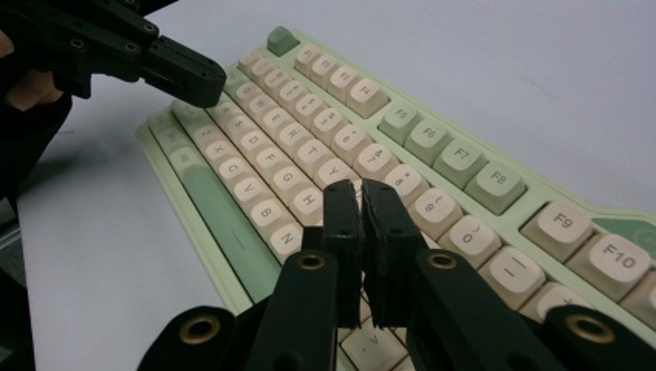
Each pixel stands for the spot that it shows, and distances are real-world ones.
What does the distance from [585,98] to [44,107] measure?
33.6 centimetres

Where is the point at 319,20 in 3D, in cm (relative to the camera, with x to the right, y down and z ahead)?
(-0.8, -15.6, 31.8)

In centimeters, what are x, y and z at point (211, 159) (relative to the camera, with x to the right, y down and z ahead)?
(-6.6, -1.4, 19.1)

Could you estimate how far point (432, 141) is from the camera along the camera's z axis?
158 mm

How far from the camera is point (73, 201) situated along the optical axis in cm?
23.1

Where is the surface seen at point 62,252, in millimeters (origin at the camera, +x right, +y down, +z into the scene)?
(-164, 42, 207)

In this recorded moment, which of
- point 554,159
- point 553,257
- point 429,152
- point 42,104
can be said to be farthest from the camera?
point 42,104

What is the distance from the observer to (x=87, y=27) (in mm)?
162

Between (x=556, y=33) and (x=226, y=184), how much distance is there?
0.257 meters

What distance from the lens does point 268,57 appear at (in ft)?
0.800

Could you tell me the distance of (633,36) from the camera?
0.229 meters

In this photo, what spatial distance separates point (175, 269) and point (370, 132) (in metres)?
0.131

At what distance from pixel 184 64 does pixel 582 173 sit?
0.713 feet

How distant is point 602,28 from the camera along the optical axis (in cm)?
23.9

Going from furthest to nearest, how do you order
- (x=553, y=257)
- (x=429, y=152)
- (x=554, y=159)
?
(x=554, y=159)
(x=429, y=152)
(x=553, y=257)

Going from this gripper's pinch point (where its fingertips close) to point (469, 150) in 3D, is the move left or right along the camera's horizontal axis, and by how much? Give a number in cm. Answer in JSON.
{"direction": "right", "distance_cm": 5.4}

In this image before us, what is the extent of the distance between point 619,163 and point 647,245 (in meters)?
0.073

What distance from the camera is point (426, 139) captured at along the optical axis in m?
0.160

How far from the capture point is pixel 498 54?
0.796ft

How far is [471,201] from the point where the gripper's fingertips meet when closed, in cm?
6.3

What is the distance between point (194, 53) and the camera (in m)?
0.185

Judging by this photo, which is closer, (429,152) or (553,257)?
(553,257)

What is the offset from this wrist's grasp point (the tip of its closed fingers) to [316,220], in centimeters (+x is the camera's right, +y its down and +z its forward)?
(-1.4, 0.9, 4.1)

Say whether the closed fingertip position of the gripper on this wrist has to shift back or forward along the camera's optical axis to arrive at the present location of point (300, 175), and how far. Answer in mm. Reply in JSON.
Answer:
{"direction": "forward", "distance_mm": 59}

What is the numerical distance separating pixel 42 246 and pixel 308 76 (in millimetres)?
202

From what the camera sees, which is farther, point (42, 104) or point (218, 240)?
point (42, 104)

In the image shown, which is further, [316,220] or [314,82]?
[314,82]
